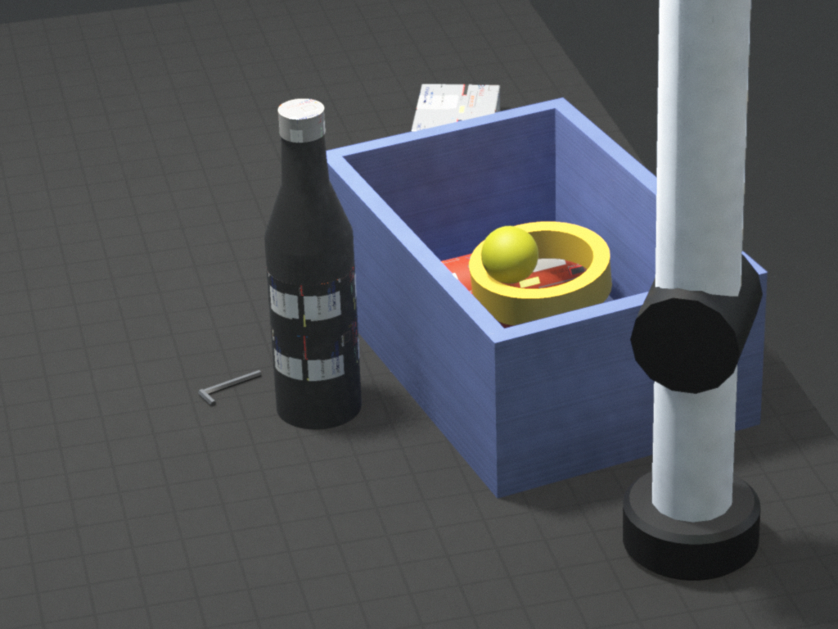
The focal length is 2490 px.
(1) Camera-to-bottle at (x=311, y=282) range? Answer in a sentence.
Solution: It's roughly 1.66 meters from the lens.
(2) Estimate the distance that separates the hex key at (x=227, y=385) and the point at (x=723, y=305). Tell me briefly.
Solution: Just about 0.44 meters.
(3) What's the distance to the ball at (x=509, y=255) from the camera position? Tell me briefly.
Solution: 1.70 meters or so.
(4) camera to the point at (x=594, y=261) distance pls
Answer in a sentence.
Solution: I'd say 1.72 meters.
